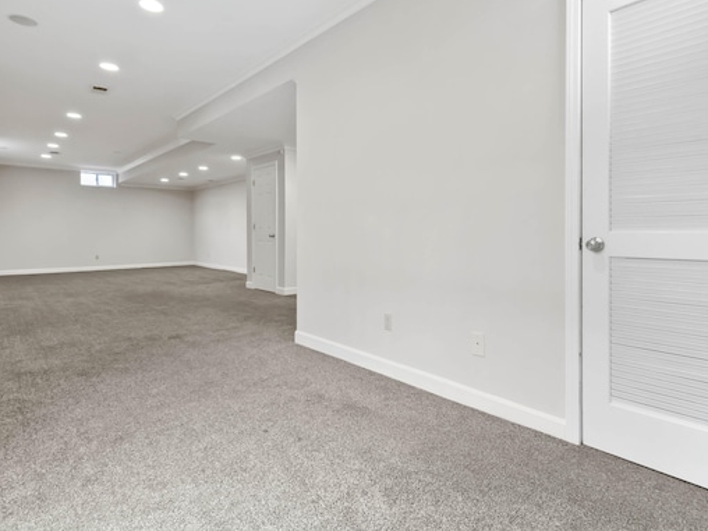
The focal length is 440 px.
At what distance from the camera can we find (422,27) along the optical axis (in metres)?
2.51

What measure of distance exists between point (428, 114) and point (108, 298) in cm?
579

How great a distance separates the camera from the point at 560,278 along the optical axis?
1.96m

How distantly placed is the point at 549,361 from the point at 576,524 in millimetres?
751

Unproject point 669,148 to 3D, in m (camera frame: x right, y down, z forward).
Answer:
(1.23, -0.46, 1.65)

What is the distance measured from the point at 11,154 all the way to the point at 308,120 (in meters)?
8.17

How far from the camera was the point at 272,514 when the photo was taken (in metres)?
1.48

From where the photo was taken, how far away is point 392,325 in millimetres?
2835

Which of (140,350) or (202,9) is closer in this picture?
(202,9)

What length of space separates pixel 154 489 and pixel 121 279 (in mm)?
8479

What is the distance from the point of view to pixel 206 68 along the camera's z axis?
4109 mm

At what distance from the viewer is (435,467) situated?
1.76 meters

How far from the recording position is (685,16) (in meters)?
1.59

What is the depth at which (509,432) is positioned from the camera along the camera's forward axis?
2.05m

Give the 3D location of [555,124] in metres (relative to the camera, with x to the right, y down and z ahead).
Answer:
(0.92, -0.64, 1.94)

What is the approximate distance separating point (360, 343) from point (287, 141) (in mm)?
4148

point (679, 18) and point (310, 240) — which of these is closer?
point (679, 18)

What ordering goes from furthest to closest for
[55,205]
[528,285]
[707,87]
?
[55,205], [528,285], [707,87]

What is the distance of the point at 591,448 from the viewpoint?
1891mm

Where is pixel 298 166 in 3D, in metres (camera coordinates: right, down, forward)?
(-0.45, -0.82, 3.61)

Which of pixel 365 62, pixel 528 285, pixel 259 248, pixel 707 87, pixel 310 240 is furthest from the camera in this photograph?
pixel 259 248

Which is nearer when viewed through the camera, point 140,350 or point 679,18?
point 679,18

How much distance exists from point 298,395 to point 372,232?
1.14 meters
